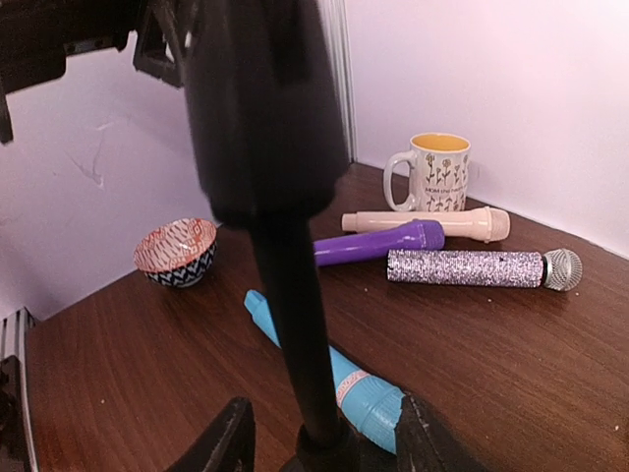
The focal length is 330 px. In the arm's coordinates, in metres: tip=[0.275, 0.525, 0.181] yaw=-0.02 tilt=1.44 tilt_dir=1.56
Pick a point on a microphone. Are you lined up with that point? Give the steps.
Microphone: at (557, 269)
Spot straight below the gripper: (324, 412)
Offset right in the image ≈ 0.253 m
Offset up in the image ≈ 0.190 m
Image right, in the arm's axes = (cos(yaw), sin(yaw)) = (cos(-0.02), sin(-0.02)) = (1.000, -0.020)
Image up, in the arm's axes = (-sin(yaw), cos(yaw)) = (0.020, 1.000)
Move = offset right * image right + offset up * image up = 0.253 * (1.000, -0.020) + 0.190 * (0.020, 1.000) = (0.257, 0.185) m
Goal = tip + move = (0.275, 0.525) + (0.257, 0.185) = (0.532, 0.710) m
Distance to move = sqrt(0.257^2 + 0.185^2) = 0.317 m
Lined up (within 0.02 m)? 0.317 >= 0.02, so no
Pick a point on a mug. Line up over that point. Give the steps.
Mug: at (437, 157)
Spot straight below the gripper: (324, 412)
Offset right in the image ≈ 0.148 m
Offset up in the image ≈ 0.348 m
Image right, in the arm's axes = (cos(yaw), sin(yaw)) = (cos(-0.02), sin(-0.02)) = (1.000, -0.020)
Image up, in the arm's axes = (-sin(yaw), cos(yaw)) = (0.020, 1.000)
Move = offset right * image right + offset up * image up = 0.148 * (1.000, -0.020) + 0.348 * (0.020, 1.000) = (0.155, 0.345) m
Goal = tip + move = (0.275, 0.525) + (0.155, 0.345) = (0.430, 0.870) m
Distance to move = sqrt(0.155^2 + 0.345^2) = 0.378 m
Lined up already (within 0.02 m)? 0.378 >= 0.02, so no
